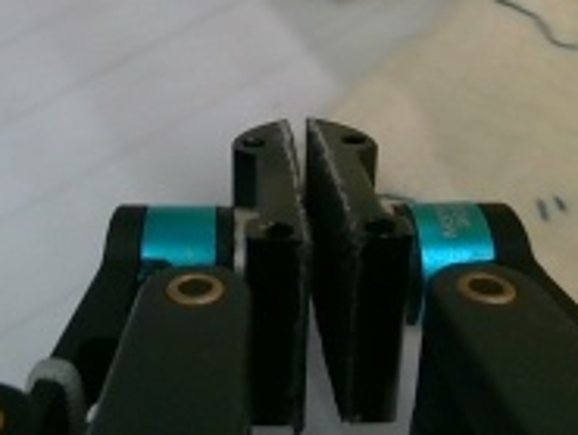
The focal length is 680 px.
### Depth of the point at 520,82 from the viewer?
129 millimetres

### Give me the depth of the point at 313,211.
96 millimetres

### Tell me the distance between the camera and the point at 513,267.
81 millimetres

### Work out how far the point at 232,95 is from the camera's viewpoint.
130 millimetres

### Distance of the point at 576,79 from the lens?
128 millimetres

